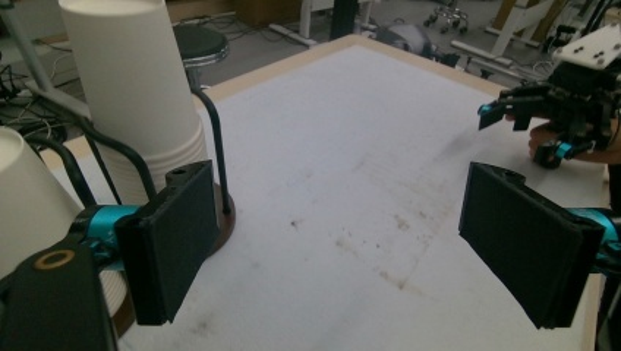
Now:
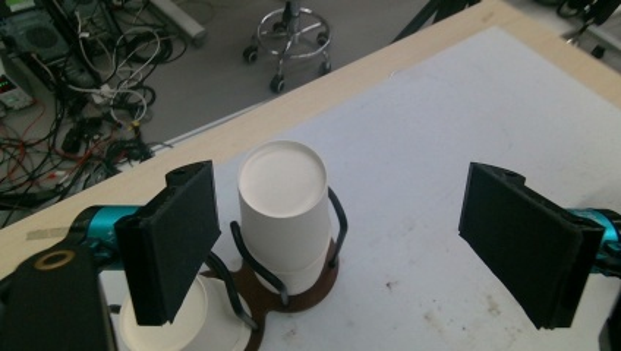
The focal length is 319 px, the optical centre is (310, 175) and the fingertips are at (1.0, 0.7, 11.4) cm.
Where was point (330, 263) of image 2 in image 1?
[224, 211]
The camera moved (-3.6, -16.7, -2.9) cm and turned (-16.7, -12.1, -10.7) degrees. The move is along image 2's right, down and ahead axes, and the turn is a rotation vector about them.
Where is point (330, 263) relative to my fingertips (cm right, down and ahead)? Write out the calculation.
In image 1: (224, 211)
Lens distortion: small
Without the rotation = (224, 211) rotated by (16.7, 12.1, 10.7) degrees = (296, 108)
Shift in y = 108 - 263 = -155 px
Pixels from centre = 108 - 175 = -67 px
Depth = (focal length * move down - pixels from centre * move ahead) / shift = (319 * (-16.7) - (-67) * (-2.9)) / (-155) = (-5327.3 - 194.3) / (-155) = -5521.6 / (-155) = 35.6 cm
Right of the camera = (x - centre x) * depth / focal length = (330 - 310) * 35.6 / 319 = 2.2 cm
Down from the camera = (y - centre y) * depth / focal length = (263 - 175) * 35.6 / 319 = 9.8 cm
Offset = (right, down, depth) - fingertips = (2.2, 9.8, 35.6) - (1.0, 0.7, 11.4) = (1.2, 9.1, 24.2) cm
Between the fingers? no
